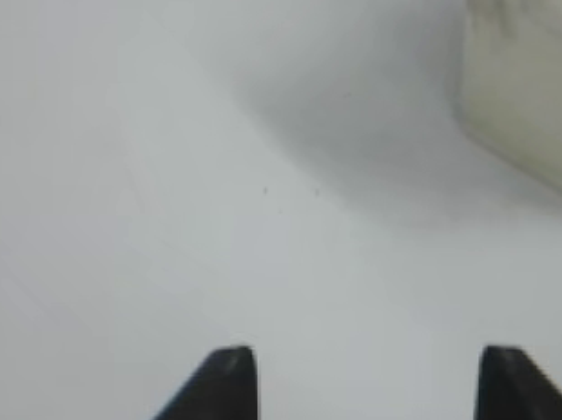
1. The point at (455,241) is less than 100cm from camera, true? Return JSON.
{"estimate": true}
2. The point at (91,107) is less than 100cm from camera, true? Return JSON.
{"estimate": true}
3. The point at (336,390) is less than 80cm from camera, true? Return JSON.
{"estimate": true}
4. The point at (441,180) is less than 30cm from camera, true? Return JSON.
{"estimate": false}
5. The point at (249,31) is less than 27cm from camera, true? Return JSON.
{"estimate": false}
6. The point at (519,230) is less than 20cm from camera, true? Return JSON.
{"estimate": false}
